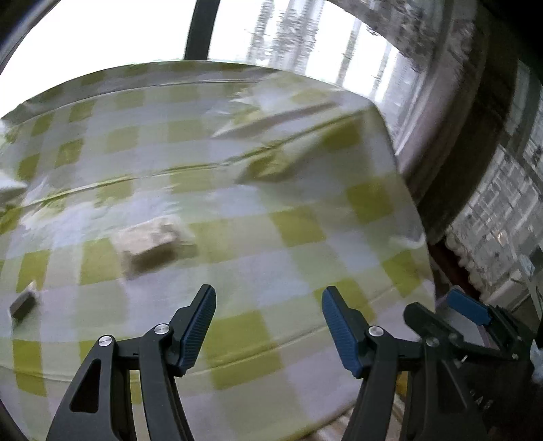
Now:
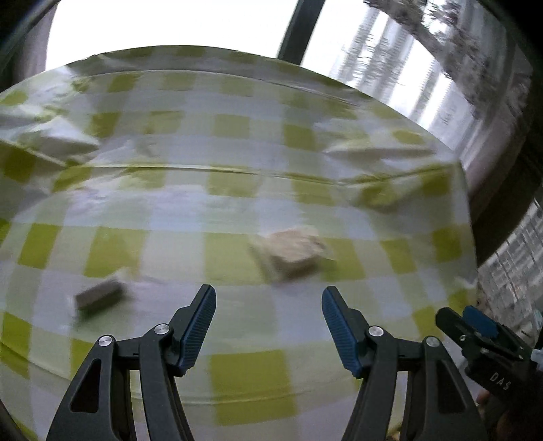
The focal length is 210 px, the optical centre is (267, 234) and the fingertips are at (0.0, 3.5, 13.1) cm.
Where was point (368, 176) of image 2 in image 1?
[256, 148]
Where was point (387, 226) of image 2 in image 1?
[281, 196]
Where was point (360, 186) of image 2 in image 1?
[247, 160]
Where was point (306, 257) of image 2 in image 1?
[152, 246]
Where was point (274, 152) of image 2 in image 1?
[158, 152]
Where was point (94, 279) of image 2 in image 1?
[19, 293]
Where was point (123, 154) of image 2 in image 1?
[41, 190]
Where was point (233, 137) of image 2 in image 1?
[122, 149]
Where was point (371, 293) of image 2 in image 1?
[243, 274]
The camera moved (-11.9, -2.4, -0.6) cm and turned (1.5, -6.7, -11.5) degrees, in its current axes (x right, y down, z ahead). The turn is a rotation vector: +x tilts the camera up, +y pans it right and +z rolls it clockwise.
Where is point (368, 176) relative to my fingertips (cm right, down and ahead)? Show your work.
In image 1: (256, 148)
Lens distortion: too large to triangulate
Depth ≈ 30.1 cm
Right of the camera ≈ 16.2 cm
Down from the camera ≈ -9.3 cm
Offset = (right, down, depth) − fingertips = (16.2, -9.3, 30.1) − (0.0, 3.5, 13.1) = (16.2, -12.8, 17.0) cm
Between the fingers? no
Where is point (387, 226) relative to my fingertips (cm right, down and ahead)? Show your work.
In image 1: (281, 196)
Lens distortion: too large to triangulate
Depth ≈ 27.6 cm
Right of the camera ≈ 17.8 cm
Down from the camera ≈ -1.2 cm
Offset = (right, down, depth) − fingertips = (17.8, -1.2, 27.6) − (0.0, 3.5, 13.1) = (17.8, -4.7, 14.5) cm
Between the fingers? no
